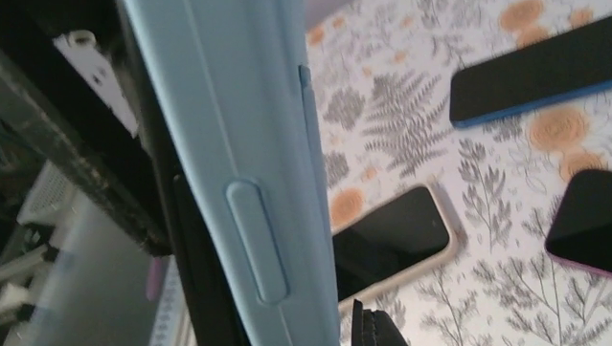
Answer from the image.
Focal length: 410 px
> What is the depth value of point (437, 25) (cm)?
Somewhere near 46 centimeters.
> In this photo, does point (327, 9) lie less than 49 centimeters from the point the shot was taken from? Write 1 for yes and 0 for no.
0
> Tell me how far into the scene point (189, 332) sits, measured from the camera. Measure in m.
Roughly 0.45 meters from the viewpoint.
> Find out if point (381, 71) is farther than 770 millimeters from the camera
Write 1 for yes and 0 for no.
0
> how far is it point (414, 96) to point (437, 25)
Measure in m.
My estimate is 0.10 meters.
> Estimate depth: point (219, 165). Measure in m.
That's 0.04 meters.
